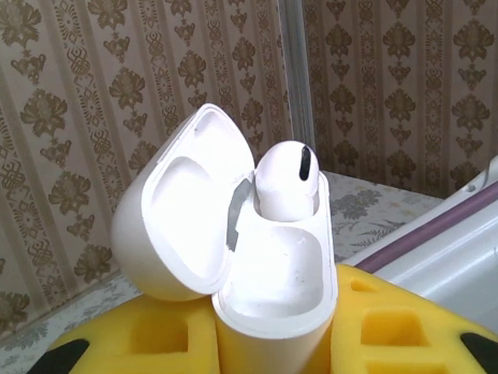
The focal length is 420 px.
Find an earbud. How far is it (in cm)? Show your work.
Pixel: (287, 173)
Opposite edges: (255, 181), (318, 181)
Size in pixels = 318 − 255 = 63 px
Real size ≈ 1.4 cm
Depth = focal length × real size ÷ size in pixels = 420 × 1.4 ÷ 63 = 9.3 cm
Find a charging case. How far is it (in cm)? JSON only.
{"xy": [191, 236], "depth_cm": 7.1}
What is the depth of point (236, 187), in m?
0.094
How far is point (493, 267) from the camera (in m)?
0.177
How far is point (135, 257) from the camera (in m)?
0.061
